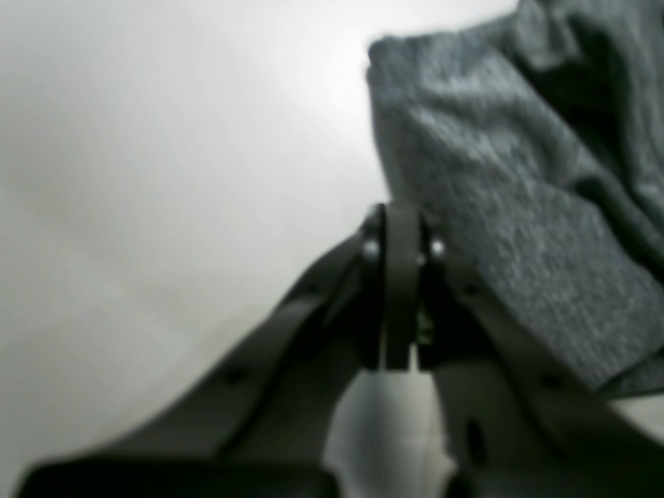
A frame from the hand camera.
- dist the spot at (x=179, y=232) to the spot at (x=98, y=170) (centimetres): 4
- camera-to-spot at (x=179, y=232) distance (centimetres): 18
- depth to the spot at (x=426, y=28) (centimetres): 18
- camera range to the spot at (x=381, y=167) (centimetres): 17
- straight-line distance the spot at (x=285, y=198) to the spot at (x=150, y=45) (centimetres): 9
